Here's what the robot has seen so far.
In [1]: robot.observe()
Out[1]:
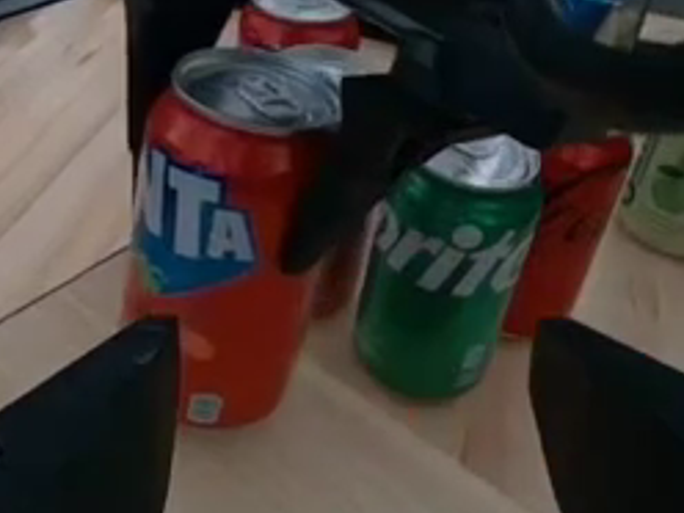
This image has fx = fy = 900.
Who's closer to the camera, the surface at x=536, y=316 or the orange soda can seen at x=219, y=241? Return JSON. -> {"result": "orange soda can seen at x=219, y=241"}
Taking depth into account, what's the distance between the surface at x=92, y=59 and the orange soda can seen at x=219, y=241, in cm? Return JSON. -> {"result_cm": 42.2}
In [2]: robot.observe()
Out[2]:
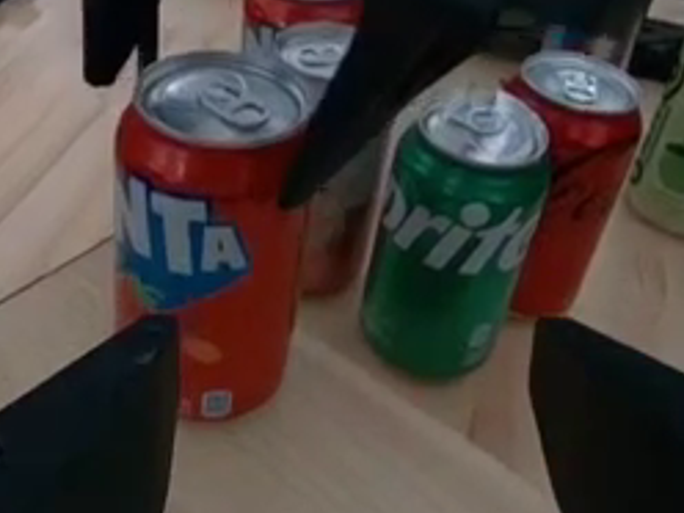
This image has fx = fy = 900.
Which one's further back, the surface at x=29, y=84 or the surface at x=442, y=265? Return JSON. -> {"result": "surface at x=29, y=84"}
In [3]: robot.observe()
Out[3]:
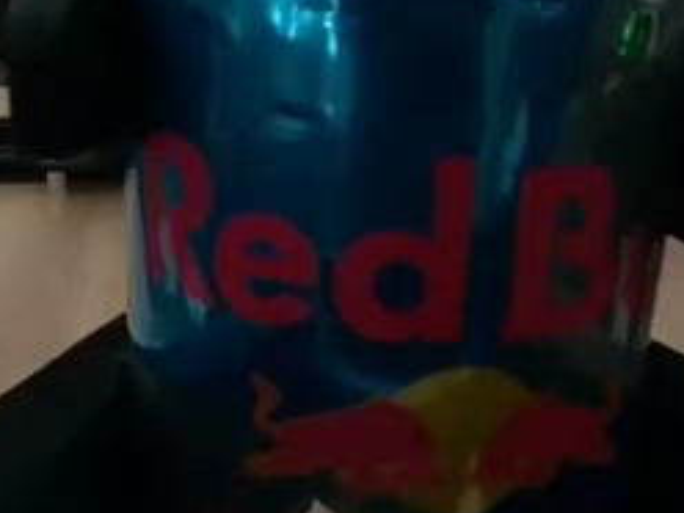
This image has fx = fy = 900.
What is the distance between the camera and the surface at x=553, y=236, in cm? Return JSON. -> {"result_cm": 7.3}
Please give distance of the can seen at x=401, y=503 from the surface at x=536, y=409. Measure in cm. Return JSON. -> {"result_cm": 1.4}
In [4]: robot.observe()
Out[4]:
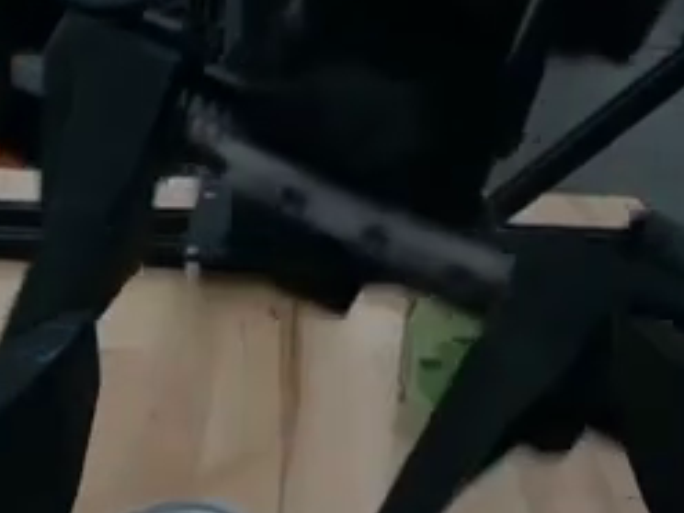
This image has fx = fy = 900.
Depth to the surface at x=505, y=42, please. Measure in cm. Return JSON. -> {"result_cm": 19.4}
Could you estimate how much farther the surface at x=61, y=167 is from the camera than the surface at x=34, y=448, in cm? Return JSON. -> {"result_cm": 9.8}
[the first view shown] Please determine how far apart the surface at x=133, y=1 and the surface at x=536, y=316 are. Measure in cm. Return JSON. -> {"result_cm": 26.8}
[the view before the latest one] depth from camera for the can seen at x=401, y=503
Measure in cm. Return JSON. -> {"result_cm": 7.6}
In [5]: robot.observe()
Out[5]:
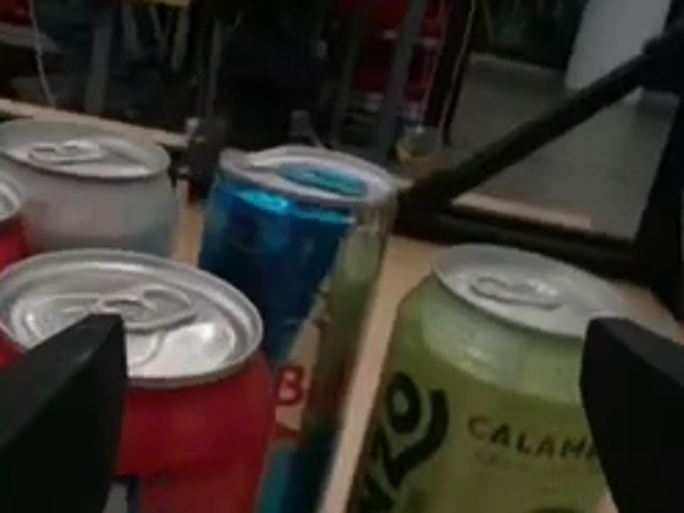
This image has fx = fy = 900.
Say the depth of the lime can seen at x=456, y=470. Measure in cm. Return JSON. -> {"result_cm": 23.0}
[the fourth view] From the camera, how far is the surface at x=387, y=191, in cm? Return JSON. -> {"result_cm": 21.0}
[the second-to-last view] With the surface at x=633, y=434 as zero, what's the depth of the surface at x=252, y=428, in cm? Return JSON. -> {"result_cm": 44.4}
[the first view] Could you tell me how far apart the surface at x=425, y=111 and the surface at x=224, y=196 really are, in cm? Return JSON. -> {"result_cm": 7.3}
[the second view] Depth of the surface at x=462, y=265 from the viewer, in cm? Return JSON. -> {"result_cm": 37.3}
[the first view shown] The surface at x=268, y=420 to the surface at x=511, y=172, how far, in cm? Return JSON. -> {"result_cm": 13.6}
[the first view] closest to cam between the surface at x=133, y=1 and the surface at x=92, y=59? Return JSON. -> {"result": "surface at x=133, y=1"}
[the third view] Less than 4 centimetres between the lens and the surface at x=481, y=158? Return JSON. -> {"result": false}
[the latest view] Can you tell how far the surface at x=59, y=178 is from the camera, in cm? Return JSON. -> {"result_cm": 26.7}
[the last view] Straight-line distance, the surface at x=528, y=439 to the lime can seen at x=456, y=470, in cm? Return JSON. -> {"result_cm": 2.1}
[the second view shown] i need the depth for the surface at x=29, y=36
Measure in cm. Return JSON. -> {"result_cm": 62.8}
